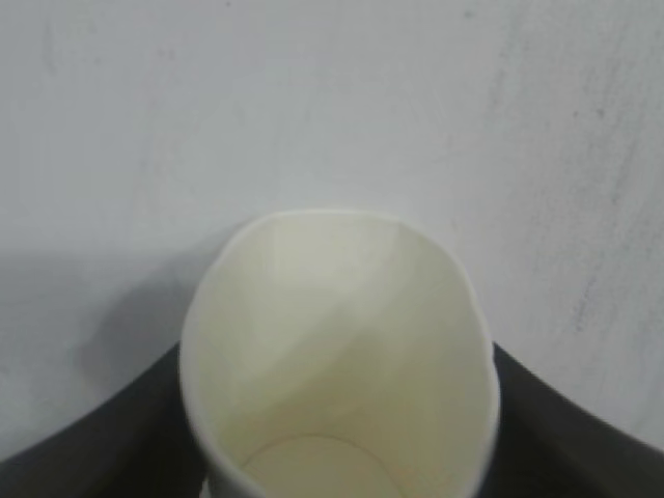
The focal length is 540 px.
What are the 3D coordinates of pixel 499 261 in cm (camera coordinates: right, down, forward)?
(4.7, 0.8, 15.7)

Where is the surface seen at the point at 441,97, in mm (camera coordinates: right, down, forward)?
(27, -36, 141)

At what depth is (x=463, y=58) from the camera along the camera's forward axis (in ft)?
0.451

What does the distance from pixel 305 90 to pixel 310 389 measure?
8.3 centimetres

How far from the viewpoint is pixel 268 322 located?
0.144 m

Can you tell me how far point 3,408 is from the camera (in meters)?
0.198

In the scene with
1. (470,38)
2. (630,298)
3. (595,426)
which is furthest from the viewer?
(630,298)

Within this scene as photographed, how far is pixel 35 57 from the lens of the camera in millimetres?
146

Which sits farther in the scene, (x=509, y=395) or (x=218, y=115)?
(x=218, y=115)

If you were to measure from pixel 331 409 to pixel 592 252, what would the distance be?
87 millimetres

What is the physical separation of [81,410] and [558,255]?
16.8cm

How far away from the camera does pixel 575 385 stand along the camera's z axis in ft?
0.555

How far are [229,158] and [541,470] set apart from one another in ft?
0.362

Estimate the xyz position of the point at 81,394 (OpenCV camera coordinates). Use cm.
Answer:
(-9.0, 5.6, 18.7)

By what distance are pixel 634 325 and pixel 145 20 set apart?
162mm

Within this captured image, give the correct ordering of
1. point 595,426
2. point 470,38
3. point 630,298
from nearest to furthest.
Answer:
point 595,426 < point 470,38 < point 630,298

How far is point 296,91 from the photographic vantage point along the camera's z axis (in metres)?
0.142

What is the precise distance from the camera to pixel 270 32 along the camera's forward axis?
13.8cm

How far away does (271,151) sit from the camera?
5.83 inches

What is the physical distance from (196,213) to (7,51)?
66 mm

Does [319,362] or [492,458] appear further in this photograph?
[319,362]

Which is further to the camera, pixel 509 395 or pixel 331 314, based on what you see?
pixel 331 314

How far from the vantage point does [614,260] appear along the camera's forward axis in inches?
6.02
